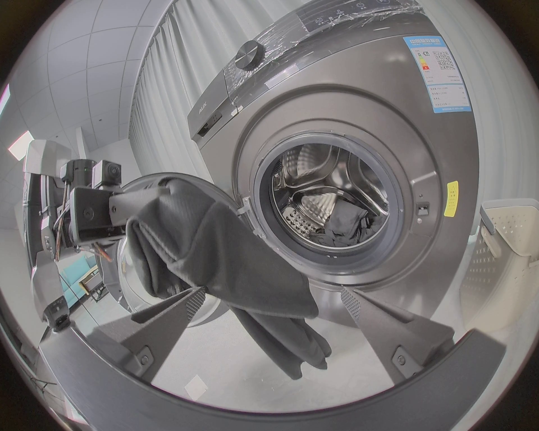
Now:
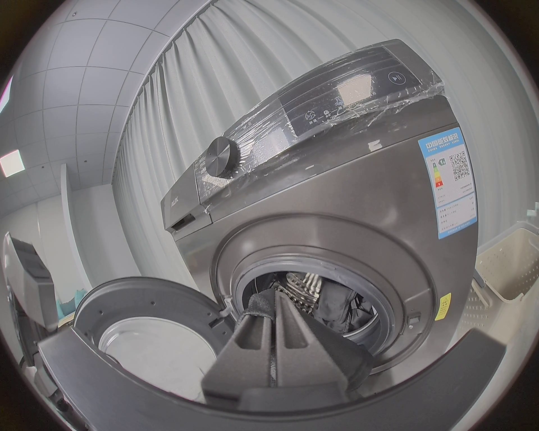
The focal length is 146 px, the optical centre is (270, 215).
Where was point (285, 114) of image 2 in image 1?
[300, 21]
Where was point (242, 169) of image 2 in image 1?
[267, 60]
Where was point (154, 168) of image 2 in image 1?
[172, 111]
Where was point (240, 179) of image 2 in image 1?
[265, 67]
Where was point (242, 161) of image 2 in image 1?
[266, 55]
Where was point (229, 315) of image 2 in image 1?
[245, 213]
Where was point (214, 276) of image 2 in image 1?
[234, 174]
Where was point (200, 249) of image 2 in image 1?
[224, 147]
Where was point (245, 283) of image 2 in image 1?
[264, 168]
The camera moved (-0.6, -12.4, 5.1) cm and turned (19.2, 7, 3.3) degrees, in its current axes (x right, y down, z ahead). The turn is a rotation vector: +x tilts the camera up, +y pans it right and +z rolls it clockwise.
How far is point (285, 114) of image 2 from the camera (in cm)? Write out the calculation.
In image 1: (300, 21)
Lens distortion: too large to triangulate
Estimated depth ≈ 15.0 cm
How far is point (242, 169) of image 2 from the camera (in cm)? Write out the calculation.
In image 1: (267, 60)
Lens distortion: too large to triangulate
Estimated depth ≈ 18.7 cm
